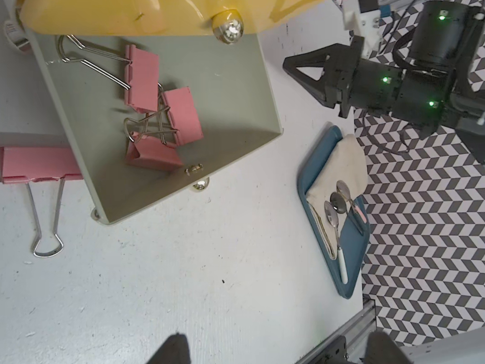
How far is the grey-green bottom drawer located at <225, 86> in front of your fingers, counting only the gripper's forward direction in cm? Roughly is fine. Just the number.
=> 28
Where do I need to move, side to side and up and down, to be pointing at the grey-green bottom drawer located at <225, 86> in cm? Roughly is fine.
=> left: 4 / up: 1
